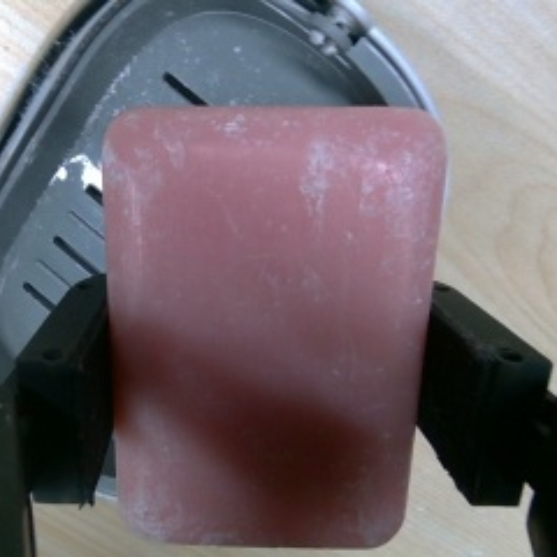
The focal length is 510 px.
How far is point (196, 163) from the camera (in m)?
0.07
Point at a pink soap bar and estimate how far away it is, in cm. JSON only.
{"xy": [272, 203], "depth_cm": 7.2}
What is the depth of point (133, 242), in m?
0.07
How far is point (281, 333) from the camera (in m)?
0.08
